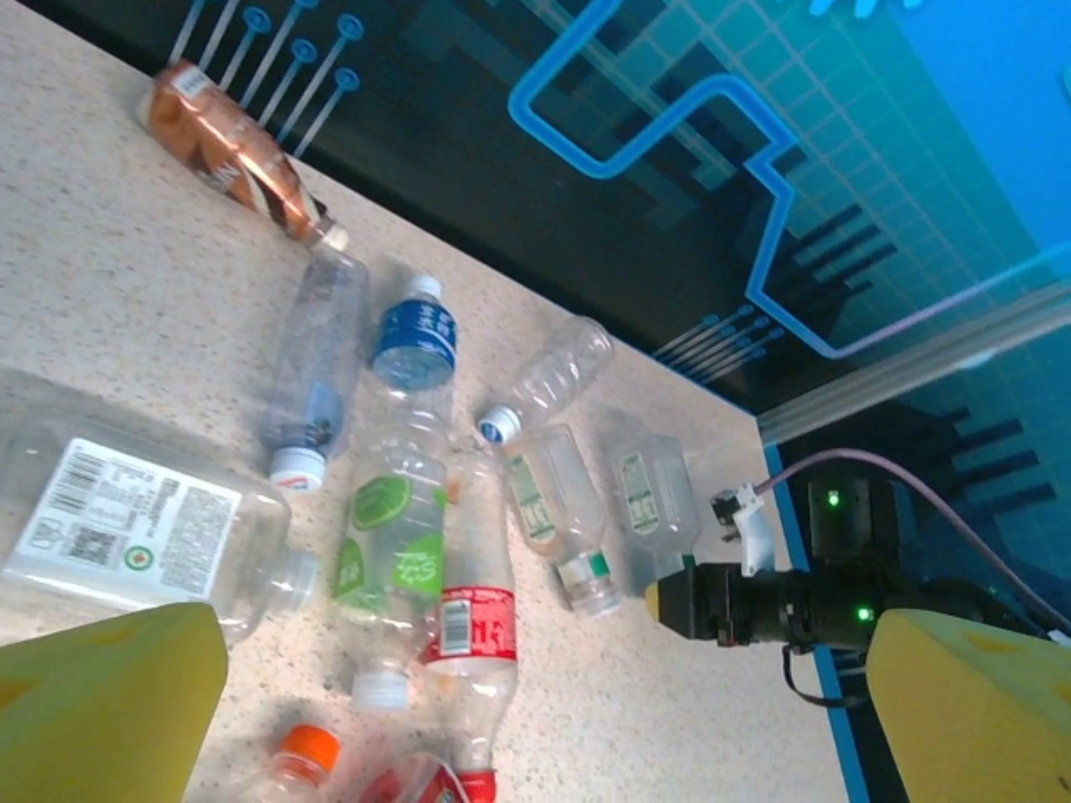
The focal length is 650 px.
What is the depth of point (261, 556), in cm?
35.2
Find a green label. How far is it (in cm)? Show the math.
Location: (419, 569)
Opposite edges: (417, 541), (417, 591)
Size in the image = 591 - 541 = 50 px
Physical size: about 3.1 cm
Depth = focal length * physical size / size in the image = 650 * 3.1 / 50 = 40.3 cm
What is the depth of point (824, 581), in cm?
49.5
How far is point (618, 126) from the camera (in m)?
0.575
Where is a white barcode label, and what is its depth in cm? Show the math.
Location: (124, 531)
Opposite edges: (99, 602), (143, 461)
Size in the image = sqrt((143 - 99)^2 + (602 - 461)^2) = 148 px
Physical size: about 6.9 cm
Depth = focal length * physical size / size in the image = 650 * 6.9 / 148 = 30.3 cm
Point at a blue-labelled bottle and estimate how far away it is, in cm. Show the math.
Location: (414, 358)
Opposite edges: (380, 325), (455, 342)
Size in the image = sqrt((455 - 380)^2 + (342 - 325)^2) = 77 px
Physical size: about 5.9 cm
Depth = focal length * physical size / size in the image = 650 * 5.9 / 77 = 49.8 cm
